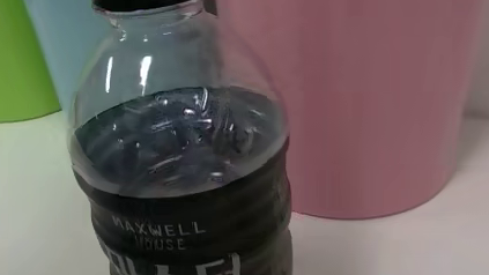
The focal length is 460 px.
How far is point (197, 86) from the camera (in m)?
0.120
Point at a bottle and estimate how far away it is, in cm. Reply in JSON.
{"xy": [179, 156], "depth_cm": 11.8}
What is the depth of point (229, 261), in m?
0.132
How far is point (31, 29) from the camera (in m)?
0.409
